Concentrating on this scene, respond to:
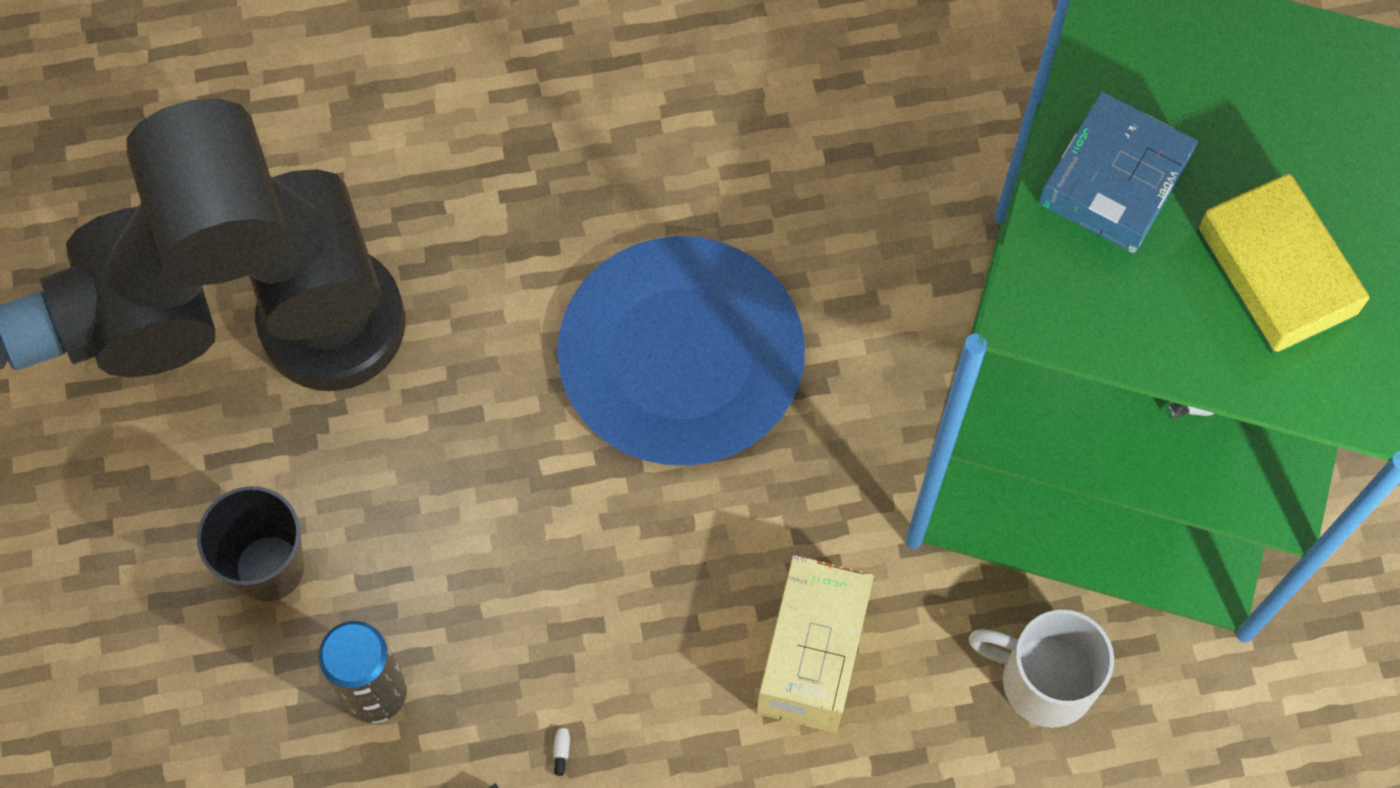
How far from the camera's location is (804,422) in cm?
191.4

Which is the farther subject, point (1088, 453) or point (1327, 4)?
point (1327, 4)

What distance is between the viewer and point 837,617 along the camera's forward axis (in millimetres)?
1772

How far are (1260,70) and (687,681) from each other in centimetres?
67.9

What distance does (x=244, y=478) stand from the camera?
1895 mm

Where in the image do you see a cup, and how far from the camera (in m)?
[253, 542], 1.870 m

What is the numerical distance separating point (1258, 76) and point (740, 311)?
1.841 ft

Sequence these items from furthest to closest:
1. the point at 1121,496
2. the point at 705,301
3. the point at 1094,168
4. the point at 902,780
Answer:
the point at 705,301
the point at 902,780
the point at 1121,496
the point at 1094,168

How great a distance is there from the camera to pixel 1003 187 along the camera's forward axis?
1927 millimetres

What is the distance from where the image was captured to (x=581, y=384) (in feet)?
6.274

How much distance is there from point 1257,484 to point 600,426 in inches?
21.96

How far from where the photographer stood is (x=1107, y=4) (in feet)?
5.093

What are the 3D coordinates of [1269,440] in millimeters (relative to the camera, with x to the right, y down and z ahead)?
(429, 35, 1670)

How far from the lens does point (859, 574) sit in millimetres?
1785

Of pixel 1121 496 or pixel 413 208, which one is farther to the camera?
pixel 413 208

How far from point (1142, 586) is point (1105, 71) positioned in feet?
1.671

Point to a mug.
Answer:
(1052, 666)

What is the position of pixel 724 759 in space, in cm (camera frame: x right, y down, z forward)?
(2.0, 29.9, 181.0)

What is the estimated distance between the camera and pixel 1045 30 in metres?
2.052
